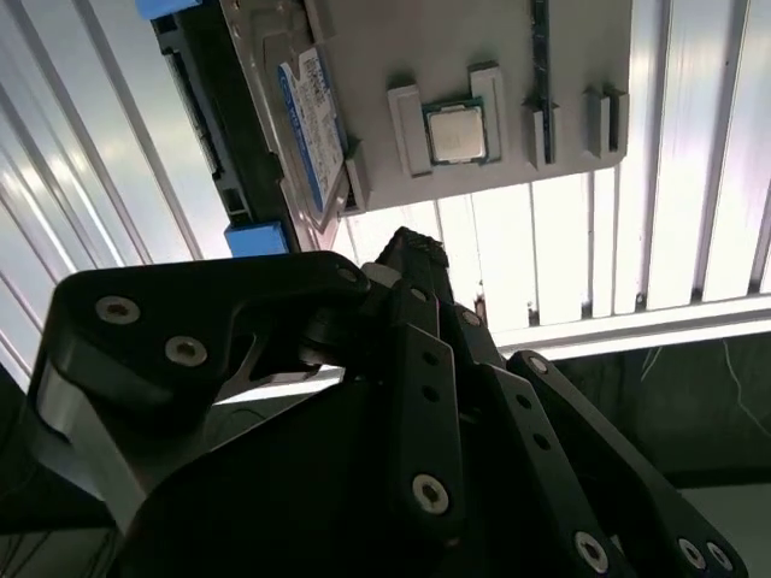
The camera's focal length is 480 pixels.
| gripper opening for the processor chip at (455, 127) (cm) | 3.2 |
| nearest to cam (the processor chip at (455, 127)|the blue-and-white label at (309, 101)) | blue-and-white label |
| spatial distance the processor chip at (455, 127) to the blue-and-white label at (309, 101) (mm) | 104 |
